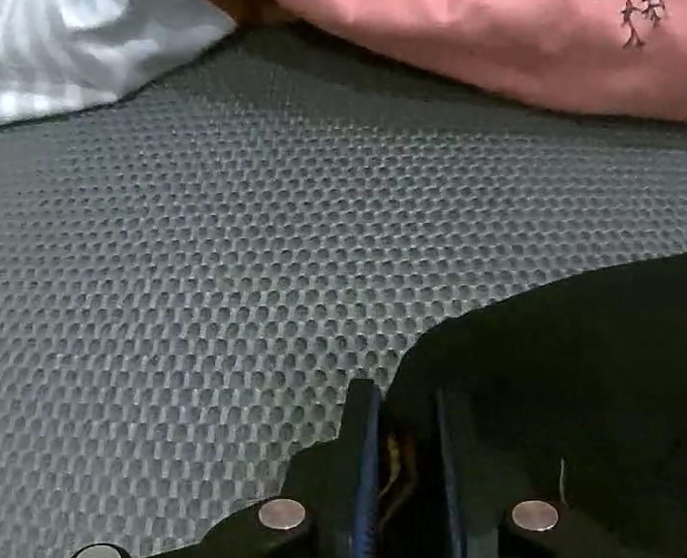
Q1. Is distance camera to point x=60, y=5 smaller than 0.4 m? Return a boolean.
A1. True

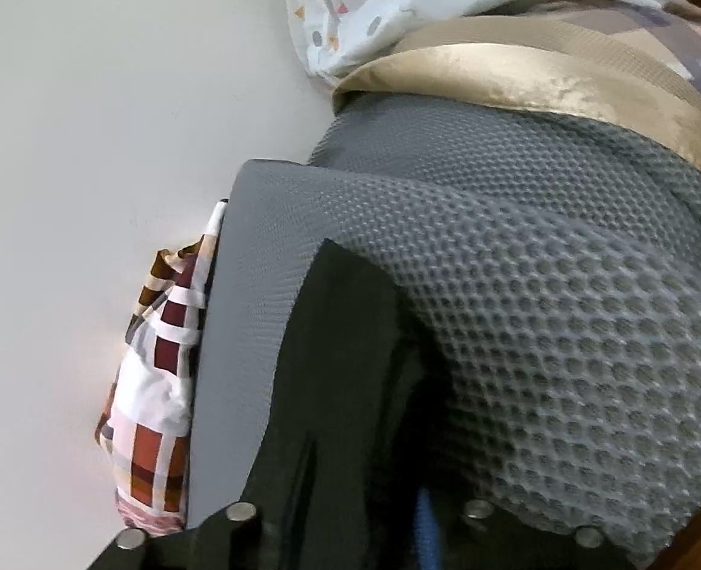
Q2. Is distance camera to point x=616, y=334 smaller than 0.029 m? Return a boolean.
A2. False

